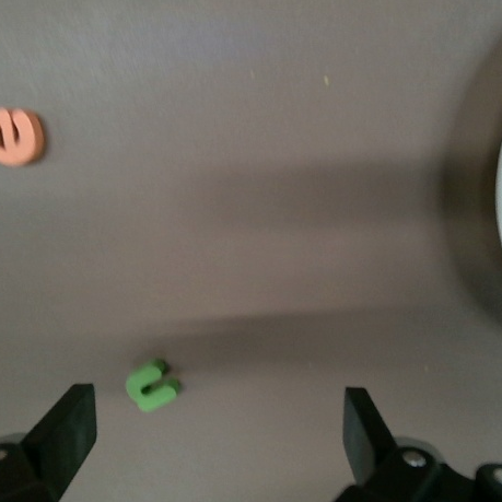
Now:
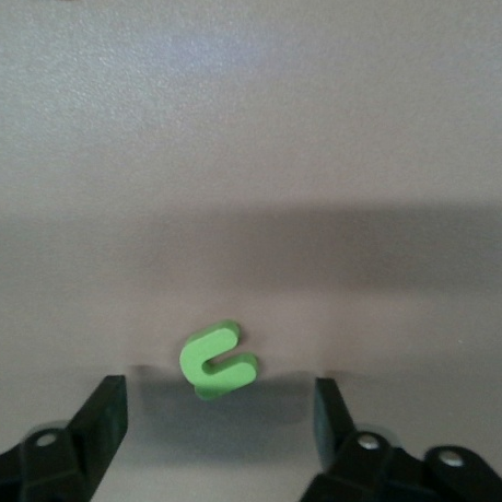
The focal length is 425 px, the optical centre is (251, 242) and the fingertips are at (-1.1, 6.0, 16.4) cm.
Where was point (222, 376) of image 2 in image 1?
[154, 396]
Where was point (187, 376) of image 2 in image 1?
[132, 397]
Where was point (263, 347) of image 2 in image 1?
[181, 374]
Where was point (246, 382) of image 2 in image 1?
[170, 398]
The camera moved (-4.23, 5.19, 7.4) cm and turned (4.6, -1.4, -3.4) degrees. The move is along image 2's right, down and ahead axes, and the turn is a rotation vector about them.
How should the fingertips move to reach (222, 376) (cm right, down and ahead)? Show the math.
In image 1: (154, 396)
Lens distortion: small
With the camera's turn undone = (154, 396) rotated by (-4.6, 1.4, 3.4) degrees = (152, 429)
Parallax in x = 152 - 222 = -70 px
Pixels from centre = 152 - 251 = -99 px
Depth = (focal length * move right - pixels from centre * move ahead) / parallax = (425 * (-4.23) - (-99) * 7.4) / (-70) = (-1797.75 - (-732.6)) / (-70) = -1065.15 / (-70) = 15.2 cm
Right of the camera = (x - centre x) * depth / focal length = (222 - 251) * 15.2 / 425 = -1.0 cm
Down from the camera = (y - centre y) * depth / focal length = (376 - 242) * 15.2 / 425 = 4.8 cm
From the fingertips = (right, down, depth) - fingertips = (-1.0, 4.8, 15.2) - (-1.1, 6.0, 16.4) = (0.1, -1.2, -1.2) cm
Between the fingers? maybe
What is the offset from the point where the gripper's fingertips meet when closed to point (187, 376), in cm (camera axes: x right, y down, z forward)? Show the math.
In image 1: (132, 397)
Lens distortion: small
With the camera's turn undone = (132, 397) rotated by (-4.6, 1.4, 3.4) degrees = (129, 428)
Parallax in x = 129 - 187 = -58 px
Pixels from centre = 129 - 251 = -122 px
Depth = (focal length * move right - pixels from centre * move ahead) / parallax = (425 * (-4.23) - (-122) * 7.4) / (-58) = (-1797.75 - (-902.8)) / (-58) = -894.95 / (-58) = 15.4 cm
Right of the camera = (x - centre x) * depth / focal length = (187 - 251) * 15.4 / 425 = -2.3 cm
Down from the camera = (y - centre y) * depth / focal length = (376 - 242) * 15.4 / 425 = 4.9 cm
From the fingertips = (right, down, depth) - fingertips = (-2.3, 4.9, 15.4) - (-1.1, 6.0, 16.4) = (-1.2, -1.1, -1.0) cm
Between the fingers? maybe
